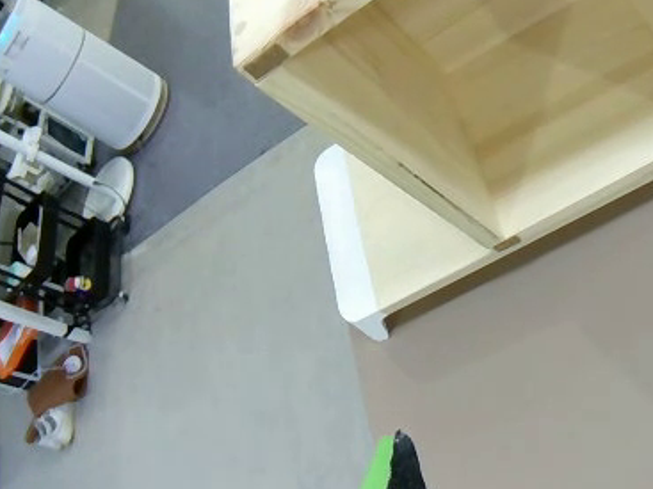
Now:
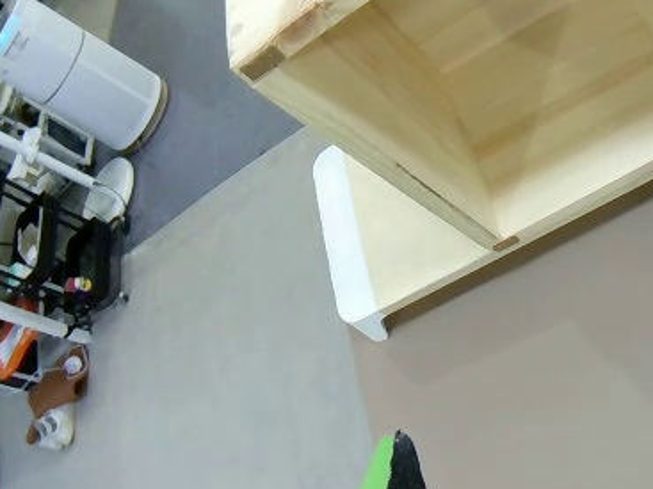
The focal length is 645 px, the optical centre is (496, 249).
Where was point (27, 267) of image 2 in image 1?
[27, 266]
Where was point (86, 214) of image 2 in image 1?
[86, 213]
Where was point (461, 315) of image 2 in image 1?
[462, 315]
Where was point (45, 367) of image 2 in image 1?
[44, 366]
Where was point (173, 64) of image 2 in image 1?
[174, 64]
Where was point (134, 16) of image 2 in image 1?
[135, 15]
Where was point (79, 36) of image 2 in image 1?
[79, 35]
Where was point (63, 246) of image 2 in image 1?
[62, 245]
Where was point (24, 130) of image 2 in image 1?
[24, 129]
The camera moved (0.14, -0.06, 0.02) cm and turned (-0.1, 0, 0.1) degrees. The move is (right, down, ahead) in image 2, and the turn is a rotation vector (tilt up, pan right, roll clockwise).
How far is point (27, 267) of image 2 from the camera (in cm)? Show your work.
Same point in image 1: (27, 266)
Lens distortion: too large to triangulate
Depth ≈ 179.6 cm
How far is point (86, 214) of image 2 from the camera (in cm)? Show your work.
Same point in image 1: (86, 213)
Lens distortion: too large to triangulate
Depth ≈ 215.2 cm
